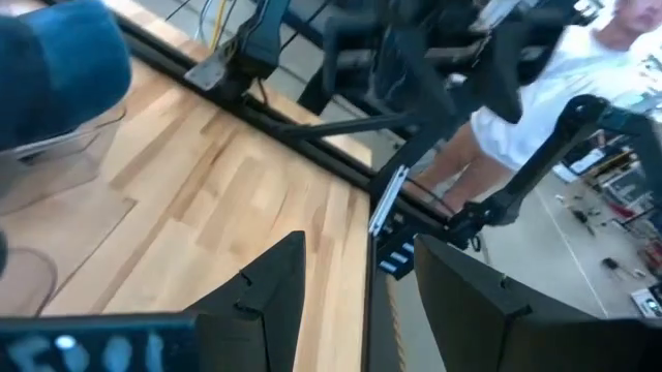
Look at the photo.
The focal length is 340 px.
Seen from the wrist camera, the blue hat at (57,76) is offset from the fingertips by 30.5 cm left.
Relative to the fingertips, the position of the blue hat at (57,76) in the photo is higher.
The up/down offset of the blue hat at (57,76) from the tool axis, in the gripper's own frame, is 4.8 cm up.
